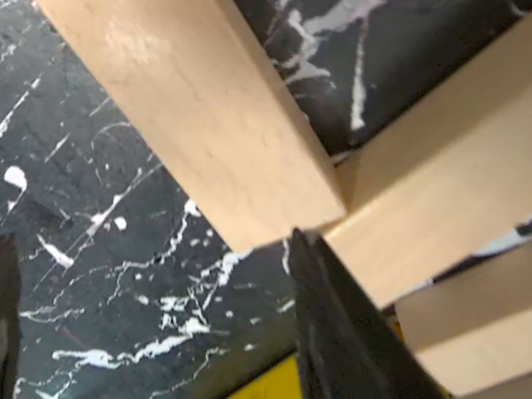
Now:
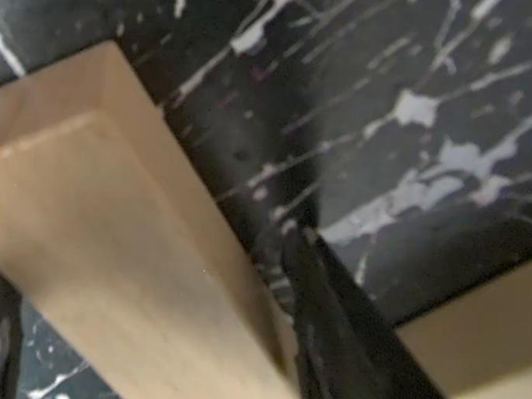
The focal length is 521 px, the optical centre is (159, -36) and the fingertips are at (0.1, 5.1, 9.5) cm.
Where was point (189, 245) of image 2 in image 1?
out of view
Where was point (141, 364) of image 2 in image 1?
[180, 127]
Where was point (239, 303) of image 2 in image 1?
[256, 65]
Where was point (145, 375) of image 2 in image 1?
[185, 140]
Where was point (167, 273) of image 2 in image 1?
[191, 23]
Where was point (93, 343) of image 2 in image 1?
[140, 108]
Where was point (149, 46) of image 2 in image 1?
out of view
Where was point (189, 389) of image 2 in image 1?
[221, 153]
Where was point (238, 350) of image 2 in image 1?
[256, 104]
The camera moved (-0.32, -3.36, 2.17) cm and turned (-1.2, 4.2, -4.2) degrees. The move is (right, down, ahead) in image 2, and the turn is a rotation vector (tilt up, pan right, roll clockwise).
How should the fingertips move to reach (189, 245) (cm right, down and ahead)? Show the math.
Match in image 1: out of view, so can't triangulate
Depth: about 7.3 cm
Right of the camera: about 0.4 cm
Down from the camera: about 3.7 cm
From the fingertips = (right, down, depth) - fingertips = (0.4, 3.7, 7.3) - (0.1, 5.1, 9.5) = (0.3, -1.4, -2.2) cm
Would closing now pinch that exact spot? no
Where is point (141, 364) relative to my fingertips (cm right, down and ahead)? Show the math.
Match in image 1: (180, 127)
Lens distortion: small
With the camera's turn undone = (180, 127) rotated by (1.2, -4.2, 4.2) degrees = (130, 115)
Parallax in y = 115 - 364 = -249 px
Pixels from centre = 115 - (-36) = 151 px
Depth = (focal length * move down - pixels from centre * move ahead) / parallax = (521 * (-3.36) - 151 * 2.17) / (-249) = (-1750.56 - 327.67) / (-249) = -2078.23 / (-249) = 8.3 cm
Right of the camera: about -0.3 cm
Down from the camera: about 6.0 cm
From the fingertips = (right, down, depth) - fingertips = (-0.3, 6.0, 8.3) - (0.1, 5.1, 9.5) = (-0.4, 0.9, -1.2) cm
Would closing now pinch that exact spot? yes
